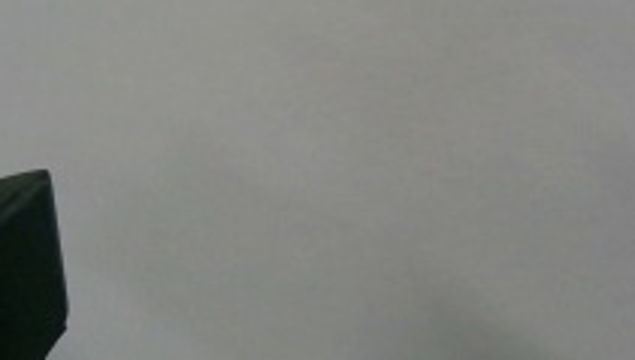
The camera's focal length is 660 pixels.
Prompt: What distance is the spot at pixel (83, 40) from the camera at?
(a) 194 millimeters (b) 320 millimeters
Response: (a)

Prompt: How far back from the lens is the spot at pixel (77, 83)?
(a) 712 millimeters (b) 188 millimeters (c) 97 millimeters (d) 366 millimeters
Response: (b)

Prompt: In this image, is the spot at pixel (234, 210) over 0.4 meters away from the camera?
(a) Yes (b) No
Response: (b)

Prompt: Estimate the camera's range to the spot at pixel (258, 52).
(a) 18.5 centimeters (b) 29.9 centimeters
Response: (a)

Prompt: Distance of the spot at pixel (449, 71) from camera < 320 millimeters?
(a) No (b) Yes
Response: (b)

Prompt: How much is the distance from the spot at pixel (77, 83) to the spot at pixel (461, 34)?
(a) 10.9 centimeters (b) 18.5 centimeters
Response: (a)

